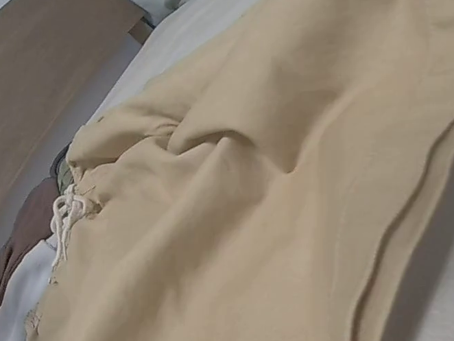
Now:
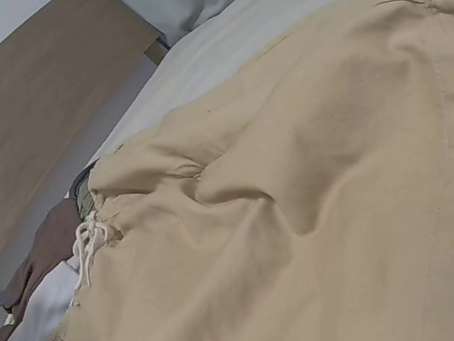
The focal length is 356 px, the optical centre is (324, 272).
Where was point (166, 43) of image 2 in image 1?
[151, 22]
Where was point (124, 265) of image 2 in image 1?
[100, 235]
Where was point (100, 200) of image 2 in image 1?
[79, 172]
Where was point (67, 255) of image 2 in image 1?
[46, 233]
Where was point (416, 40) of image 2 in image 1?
out of view
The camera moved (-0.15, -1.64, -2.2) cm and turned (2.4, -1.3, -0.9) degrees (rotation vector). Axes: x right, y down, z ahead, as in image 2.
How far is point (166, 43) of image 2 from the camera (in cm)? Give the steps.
Same point in image 1: (151, 22)
Lens distortion: too large to triangulate
Estimated depth: about 119.6 cm
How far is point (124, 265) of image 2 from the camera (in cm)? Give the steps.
Same point in image 1: (100, 235)
Lens distortion: too large to triangulate
Estimated depth: about 31.7 cm
